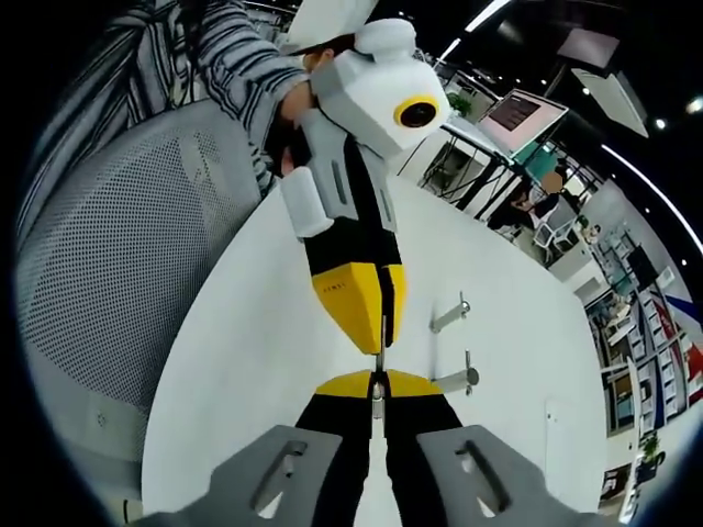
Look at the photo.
<question>Tell me which of pixel [459, 391] and pixel [325, 154] is more distant from the lens.
A) pixel [459, 391] B) pixel [325, 154]</question>
<answer>A)</answer>
<question>closer one? pixel [409, 221] / pixel [449, 170]
A) pixel [449, 170] B) pixel [409, 221]</question>
<answer>B)</answer>
<question>Give an estimate of the distance between pixel [449, 170] and pixel [484, 404].
A) 121.5 cm B) 249.5 cm</question>
<answer>B)</answer>
<question>What's the z-distance of pixel [484, 404] from the camera?
A) 24.8 cm B) 15.6 cm</question>
<answer>A)</answer>
